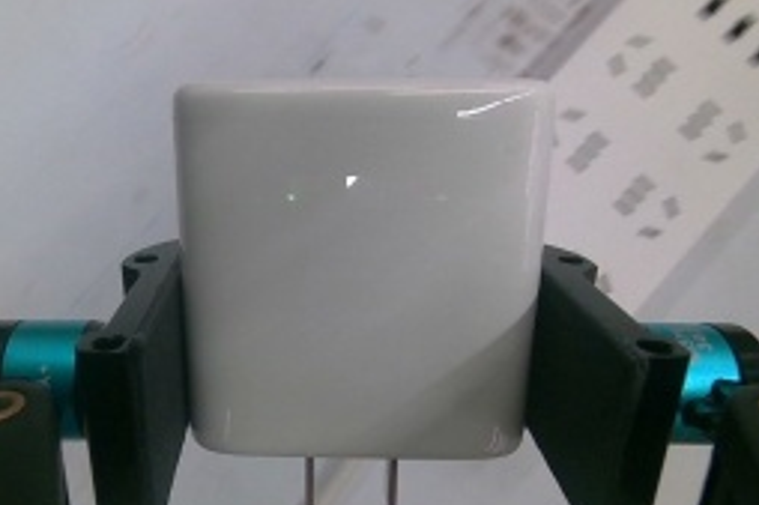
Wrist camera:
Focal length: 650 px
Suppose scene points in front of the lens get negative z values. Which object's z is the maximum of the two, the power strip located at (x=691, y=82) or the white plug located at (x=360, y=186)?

the white plug

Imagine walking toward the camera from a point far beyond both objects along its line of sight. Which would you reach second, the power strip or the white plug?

the white plug

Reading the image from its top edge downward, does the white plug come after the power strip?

yes

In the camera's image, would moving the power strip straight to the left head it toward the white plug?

yes

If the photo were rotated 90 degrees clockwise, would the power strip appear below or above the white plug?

below

